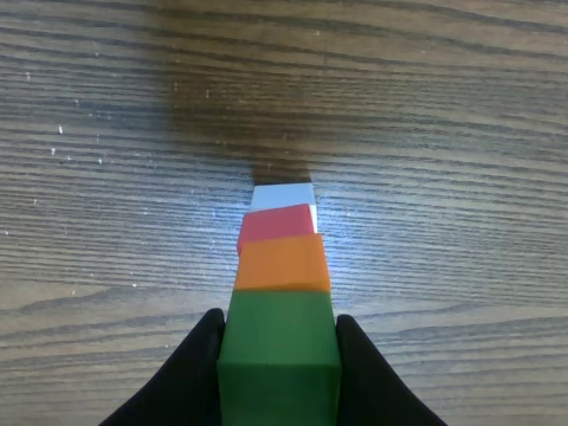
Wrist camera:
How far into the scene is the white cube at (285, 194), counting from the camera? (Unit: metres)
Approx. 0.160 metres
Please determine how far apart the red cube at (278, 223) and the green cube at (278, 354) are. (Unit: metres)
Approx. 0.059 metres
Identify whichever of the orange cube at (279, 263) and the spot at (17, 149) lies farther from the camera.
The spot at (17, 149)
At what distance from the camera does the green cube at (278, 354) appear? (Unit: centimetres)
Approx. 8.2 centimetres
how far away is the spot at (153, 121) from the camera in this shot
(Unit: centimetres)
Approx. 16.1 centimetres
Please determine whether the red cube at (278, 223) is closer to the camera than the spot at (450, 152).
Yep
